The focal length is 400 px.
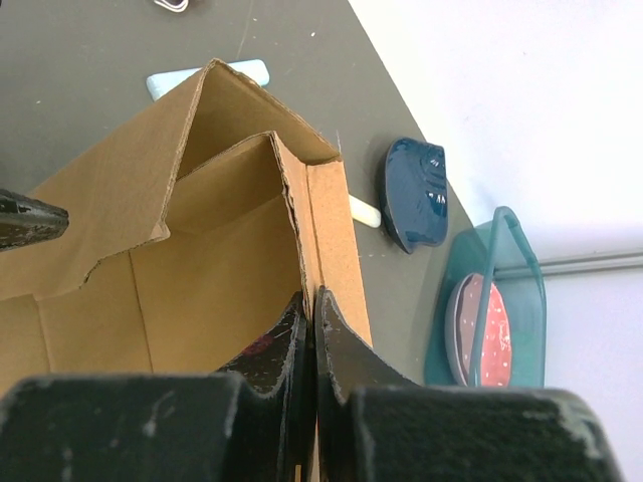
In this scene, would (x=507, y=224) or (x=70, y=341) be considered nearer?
(x=70, y=341)

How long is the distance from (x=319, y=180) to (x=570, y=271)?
0.746m

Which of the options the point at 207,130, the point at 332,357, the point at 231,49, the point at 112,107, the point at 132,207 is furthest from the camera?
the point at 231,49

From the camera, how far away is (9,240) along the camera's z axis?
11.5cm

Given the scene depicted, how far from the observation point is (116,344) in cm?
24.8

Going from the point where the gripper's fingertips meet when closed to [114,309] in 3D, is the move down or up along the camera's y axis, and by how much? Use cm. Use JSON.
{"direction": "down", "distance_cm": 2.2}

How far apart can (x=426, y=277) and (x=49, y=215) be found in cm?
51.2

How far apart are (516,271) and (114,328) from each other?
0.719 meters

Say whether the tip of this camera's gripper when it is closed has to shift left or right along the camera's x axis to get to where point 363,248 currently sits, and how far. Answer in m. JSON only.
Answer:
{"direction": "right", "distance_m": 0.053}

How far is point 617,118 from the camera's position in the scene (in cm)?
52.9

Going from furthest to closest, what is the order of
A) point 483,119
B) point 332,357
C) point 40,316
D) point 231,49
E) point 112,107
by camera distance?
point 483,119 > point 231,49 > point 112,107 > point 40,316 > point 332,357

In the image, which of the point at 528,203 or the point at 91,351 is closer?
the point at 91,351

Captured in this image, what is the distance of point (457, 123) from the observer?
2.052 feet

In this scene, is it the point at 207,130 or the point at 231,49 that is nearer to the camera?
the point at 207,130

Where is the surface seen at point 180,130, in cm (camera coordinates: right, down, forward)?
(-3.9, -3.2, 10.9)

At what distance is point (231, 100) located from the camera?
0.422 ft

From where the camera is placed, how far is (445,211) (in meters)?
0.582

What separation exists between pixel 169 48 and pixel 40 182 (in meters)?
0.151

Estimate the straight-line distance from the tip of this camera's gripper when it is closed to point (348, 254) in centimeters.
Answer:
2.2

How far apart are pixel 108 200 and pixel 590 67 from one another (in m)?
0.594

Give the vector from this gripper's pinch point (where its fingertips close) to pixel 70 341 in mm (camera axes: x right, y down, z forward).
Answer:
(-144, 37, 80)

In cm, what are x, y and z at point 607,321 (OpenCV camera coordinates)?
(46.8, 12.7, 63.7)

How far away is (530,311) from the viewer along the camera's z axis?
712 millimetres

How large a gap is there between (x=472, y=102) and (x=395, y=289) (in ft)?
1.036

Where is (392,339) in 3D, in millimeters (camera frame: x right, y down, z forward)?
(87, 117, 483)

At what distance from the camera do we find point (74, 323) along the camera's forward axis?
0.761 feet

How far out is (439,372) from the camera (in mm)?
532
